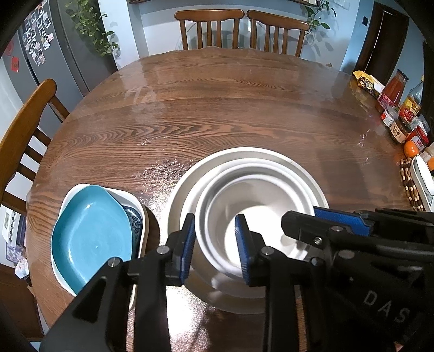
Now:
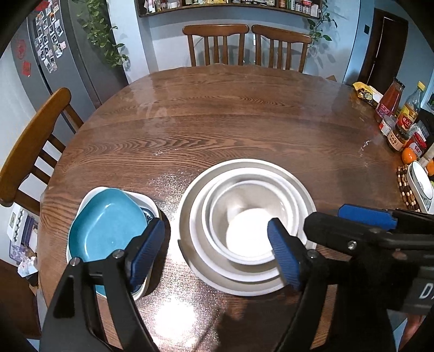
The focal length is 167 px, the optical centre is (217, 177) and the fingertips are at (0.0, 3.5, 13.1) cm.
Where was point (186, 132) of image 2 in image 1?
[176, 118]
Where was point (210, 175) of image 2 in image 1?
[206, 167]
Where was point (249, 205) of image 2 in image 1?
[251, 203]
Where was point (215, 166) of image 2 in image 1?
[211, 156]
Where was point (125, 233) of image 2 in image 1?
[109, 236]
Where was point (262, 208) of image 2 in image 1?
[266, 205]
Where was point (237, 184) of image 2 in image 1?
[236, 178]
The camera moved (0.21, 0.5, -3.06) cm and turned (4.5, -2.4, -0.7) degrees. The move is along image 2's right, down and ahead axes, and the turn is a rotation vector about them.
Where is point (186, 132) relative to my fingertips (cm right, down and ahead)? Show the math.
Same point in image 1: (176, 118)
Lens distortion: small
Without the rotation = (176, 118) rotated by (-4.5, 2.4, 0.7) degrees = (185, 132)
Disparity in x = 185 − 186 = -1 px, too small to triangulate
Depth by eye ≈ 29.3 cm
Right of the camera ≈ -5.8 cm
Down from the camera ≈ -8.2 cm
Offset = (right, down, depth) − fingertips = (-5.8, -8.2, 29.3) − (0.0, 3.5, 13.1) = (-5.8, -11.7, 16.2) cm
Would the fingertips close on that exact spot? no
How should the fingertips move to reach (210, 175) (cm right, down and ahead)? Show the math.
Same point in image 1: (206, 167)
Lens distortion: small
Without the rotation = (206, 167) rotated by (-4.5, 2.4, 0.7) degrees = (213, 180)
Disparity in y = 180 − 175 = 5 px, too small to triangulate
Depth by eye ≈ 17.3 cm
Right of the camera = (x − centre x) × depth ÷ focal length = (210 − 217) × 17.3 ÷ 167 = -0.7 cm
Down from the camera = (y − centre y) × depth ÷ focal length = (175 − 177) × 17.3 ÷ 167 = -0.2 cm
Offset = (right, down, depth) − fingertips = (-0.7, -0.2, 17.3) − (0.0, 3.5, 13.1) = (-0.7, -3.7, 4.2) cm
Would the fingertips close on that exact spot? no
